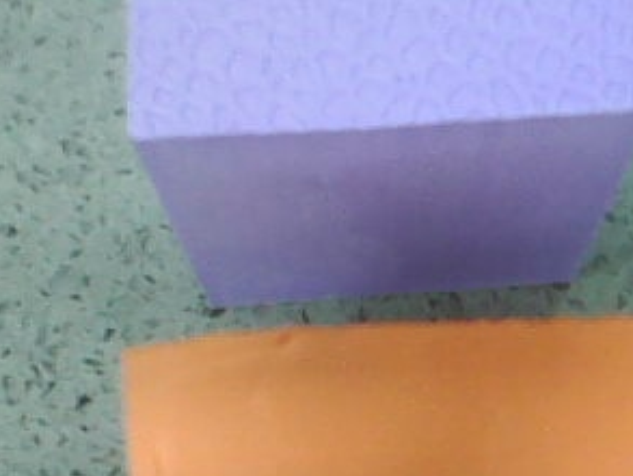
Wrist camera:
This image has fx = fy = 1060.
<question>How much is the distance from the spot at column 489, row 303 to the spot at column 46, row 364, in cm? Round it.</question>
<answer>That's roughly 7 cm.</answer>
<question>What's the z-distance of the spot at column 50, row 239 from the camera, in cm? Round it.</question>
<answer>That's 18 cm.</answer>
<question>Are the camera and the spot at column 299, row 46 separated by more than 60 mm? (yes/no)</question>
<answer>yes</answer>
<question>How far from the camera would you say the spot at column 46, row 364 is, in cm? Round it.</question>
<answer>That's 17 cm.</answer>
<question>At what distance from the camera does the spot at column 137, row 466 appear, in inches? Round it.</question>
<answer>Its depth is about 4 in.</answer>
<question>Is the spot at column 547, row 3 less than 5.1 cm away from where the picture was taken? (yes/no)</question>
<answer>no</answer>
